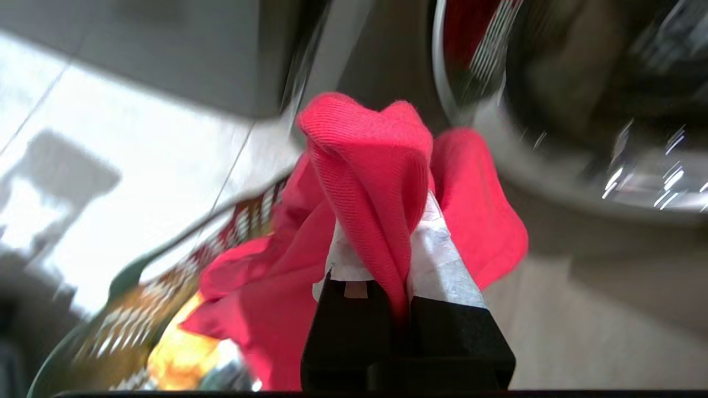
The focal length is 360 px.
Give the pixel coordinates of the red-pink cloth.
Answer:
[364,165]

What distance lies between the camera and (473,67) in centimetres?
33.0
